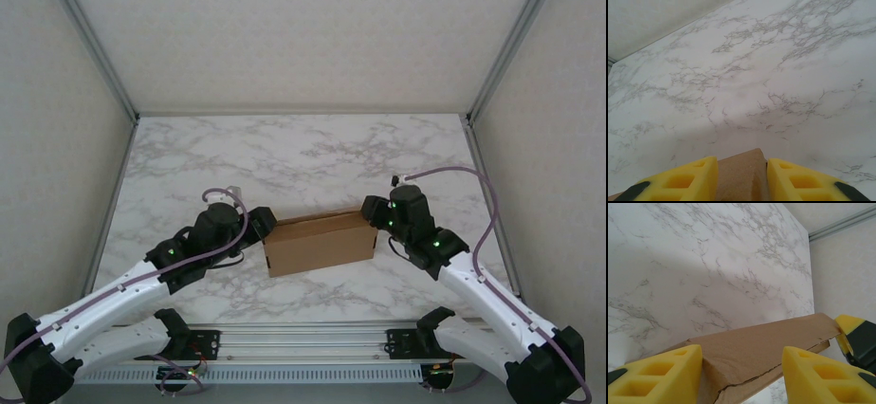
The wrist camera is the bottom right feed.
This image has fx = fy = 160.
**Work out how far the box located at column 758, row 345 is from the camera's viewpoint. Use centimetres. Reply in plain English.**
Looks like 13.8 centimetres.

**is the box located at column 758, row 345 left of the jaws**
No.

